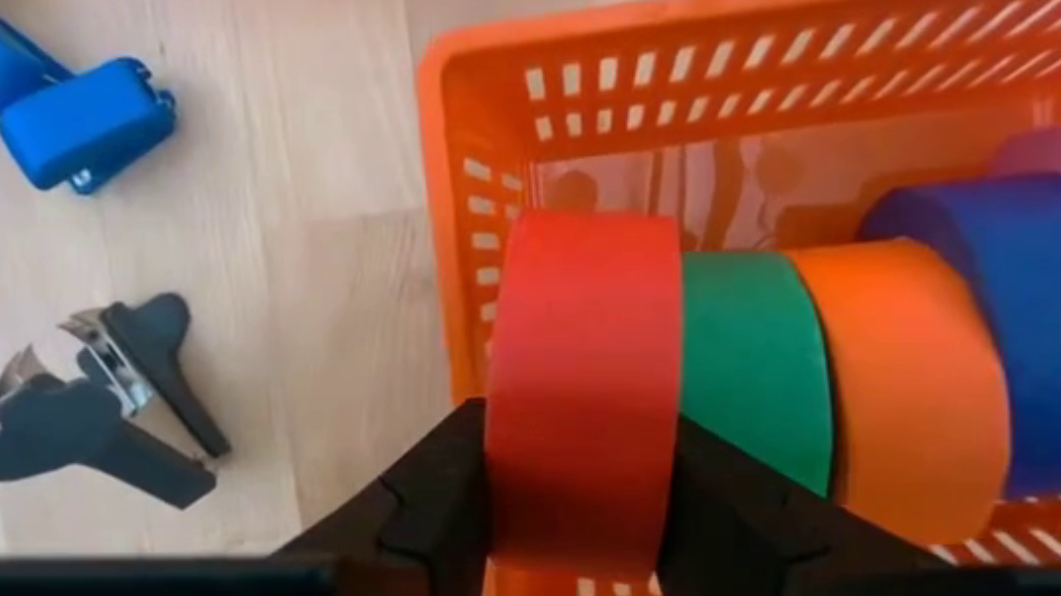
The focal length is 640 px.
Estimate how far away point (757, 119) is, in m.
0.150
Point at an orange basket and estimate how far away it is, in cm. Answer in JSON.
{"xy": [735, 107], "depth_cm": 14.1}
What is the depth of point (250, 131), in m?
0.171
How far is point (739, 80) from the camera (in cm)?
12.8
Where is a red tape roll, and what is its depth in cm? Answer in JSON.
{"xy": [588, 329], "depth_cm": 8.2}
